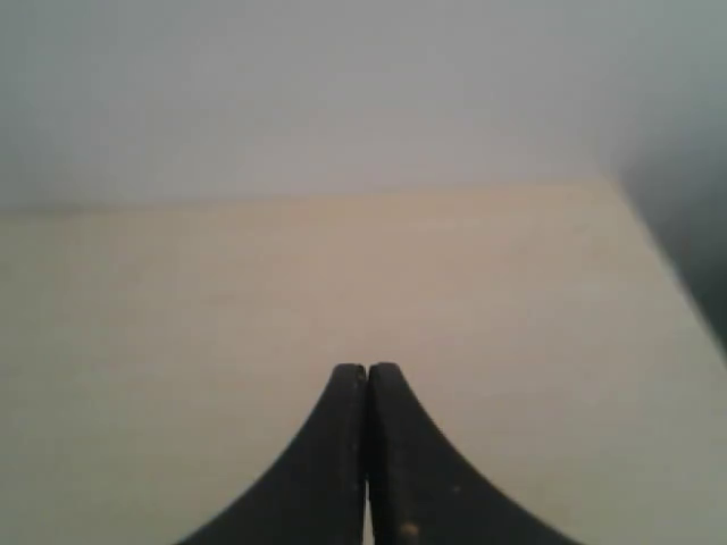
the point at (265, 300) observed depth (meters): 0.57
the point at (688, 404) observed depth (meters): 0.51
the point at (406, 184) observed depth (meters): 0.64
the point at (132, 134) observed depth (meters): 0.55
the point at (139, 265) observed depth (meters): 0.59
the point at (212, 276) observed depth (meters): 0.59
